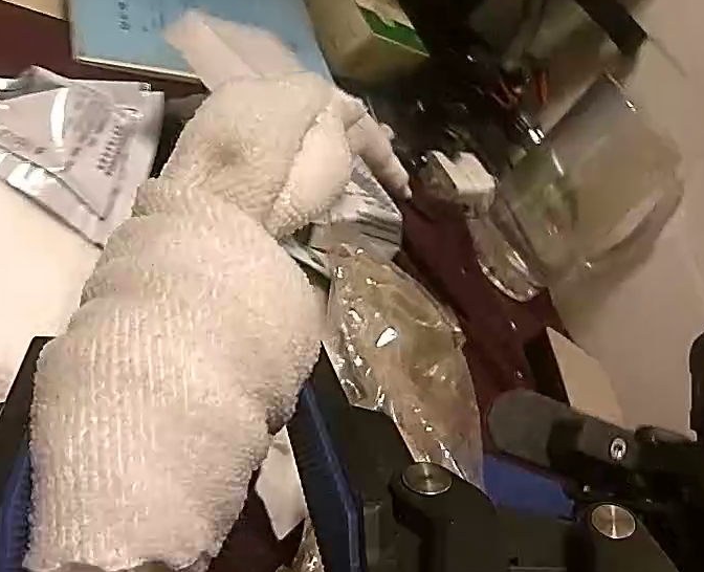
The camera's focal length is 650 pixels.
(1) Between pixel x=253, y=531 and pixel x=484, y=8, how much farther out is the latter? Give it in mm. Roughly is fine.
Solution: ~301 mm
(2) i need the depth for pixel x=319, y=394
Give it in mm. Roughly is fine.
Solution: ~104 mm
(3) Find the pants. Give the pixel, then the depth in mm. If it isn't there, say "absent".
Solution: absent
